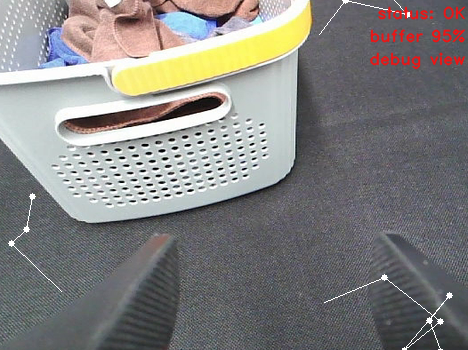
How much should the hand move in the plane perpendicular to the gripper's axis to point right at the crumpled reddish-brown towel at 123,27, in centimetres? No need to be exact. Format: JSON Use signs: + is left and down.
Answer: {"left_cm": 14, "down_cm": -3}
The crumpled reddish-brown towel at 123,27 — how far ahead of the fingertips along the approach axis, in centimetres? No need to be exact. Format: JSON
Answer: {"value_cm": 34}
